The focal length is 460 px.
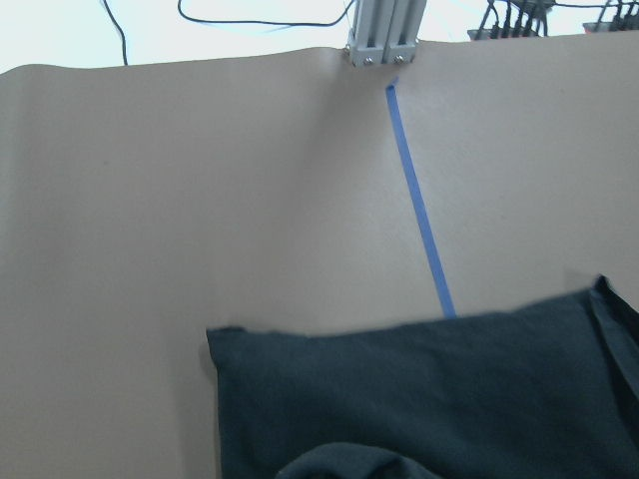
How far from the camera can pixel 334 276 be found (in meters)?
0.39

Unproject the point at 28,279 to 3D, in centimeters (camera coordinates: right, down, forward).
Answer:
(-23.7, 3.1, 37.6)

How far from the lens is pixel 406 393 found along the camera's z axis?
13.59 inches

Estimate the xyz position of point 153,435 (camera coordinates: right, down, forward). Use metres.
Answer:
(-0.120, 0.139, 0.334)

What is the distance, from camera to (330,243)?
1.319 feet

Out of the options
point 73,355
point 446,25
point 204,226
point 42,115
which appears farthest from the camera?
point 446,25

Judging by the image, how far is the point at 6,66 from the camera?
23.63 inches

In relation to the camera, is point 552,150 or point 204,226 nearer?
point 204,226

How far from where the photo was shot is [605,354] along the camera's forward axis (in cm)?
36.7

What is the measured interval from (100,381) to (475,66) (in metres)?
0.46

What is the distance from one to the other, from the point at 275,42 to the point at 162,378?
1.579 feet

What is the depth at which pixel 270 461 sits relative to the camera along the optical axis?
324mm

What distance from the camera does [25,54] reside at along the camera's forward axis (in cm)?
61.0

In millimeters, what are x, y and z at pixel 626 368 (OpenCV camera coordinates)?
(240, 99, 362)

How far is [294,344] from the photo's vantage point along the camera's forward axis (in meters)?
0.36

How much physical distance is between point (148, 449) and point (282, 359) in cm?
11.2

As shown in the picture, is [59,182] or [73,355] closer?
[73,355]

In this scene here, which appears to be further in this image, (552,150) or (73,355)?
(552,150)

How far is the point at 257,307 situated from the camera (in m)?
0.38

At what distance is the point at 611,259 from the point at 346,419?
0.27 m

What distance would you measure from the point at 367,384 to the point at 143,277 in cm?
20.0

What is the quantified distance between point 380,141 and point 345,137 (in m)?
0.03

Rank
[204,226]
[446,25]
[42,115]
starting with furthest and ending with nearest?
[446,25], [42,115], [204,226]
